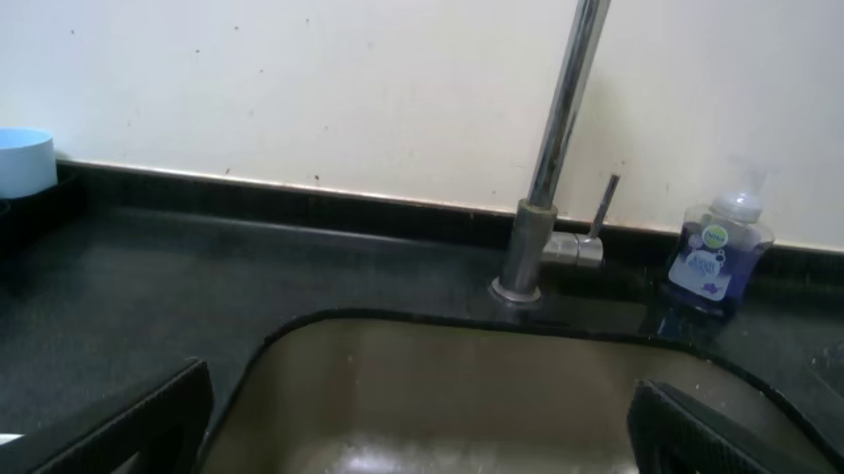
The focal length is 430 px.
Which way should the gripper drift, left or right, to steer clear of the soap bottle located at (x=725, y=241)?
left

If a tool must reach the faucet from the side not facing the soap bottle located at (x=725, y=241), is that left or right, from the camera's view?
left

